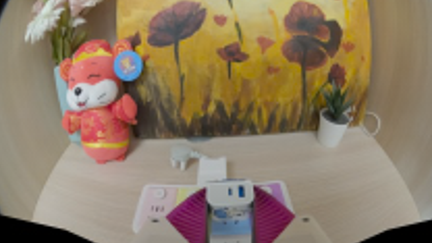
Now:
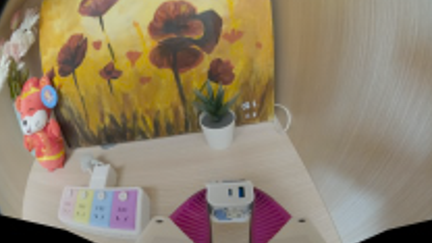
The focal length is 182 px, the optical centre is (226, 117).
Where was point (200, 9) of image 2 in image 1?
[327, 17]
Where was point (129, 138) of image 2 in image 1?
[235, 131]
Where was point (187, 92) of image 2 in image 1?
[309, 90]
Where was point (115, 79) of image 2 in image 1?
[237, 63]
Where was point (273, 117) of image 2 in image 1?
[361, 123]
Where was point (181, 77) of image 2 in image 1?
[307, 75]
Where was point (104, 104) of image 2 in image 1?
[214, 89]
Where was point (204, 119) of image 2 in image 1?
[325, 116]
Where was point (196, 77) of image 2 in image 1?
[318, 77]
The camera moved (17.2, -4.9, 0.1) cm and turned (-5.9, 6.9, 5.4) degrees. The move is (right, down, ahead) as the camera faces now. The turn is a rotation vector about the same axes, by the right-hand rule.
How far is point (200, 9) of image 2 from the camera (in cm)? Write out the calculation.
Same point in image 1: (327, 17)
Lens distortion: too large to triangulate
Depth by eye ≈ 24.6 cm
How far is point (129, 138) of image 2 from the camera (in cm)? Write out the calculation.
Same point in image 1: (235, 131)
Lens distortion: too large to triangulate
Depth by eye ≈ 33.2 cm
